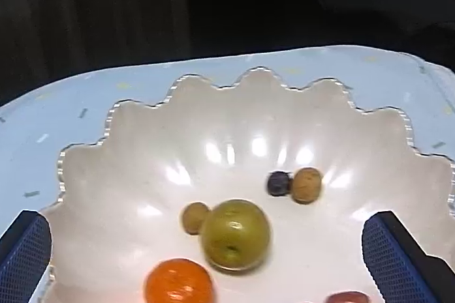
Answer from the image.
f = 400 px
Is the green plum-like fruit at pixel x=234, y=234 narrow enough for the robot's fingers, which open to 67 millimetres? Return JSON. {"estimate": true}
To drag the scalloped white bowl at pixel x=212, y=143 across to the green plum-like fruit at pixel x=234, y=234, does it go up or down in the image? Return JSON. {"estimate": "down"}
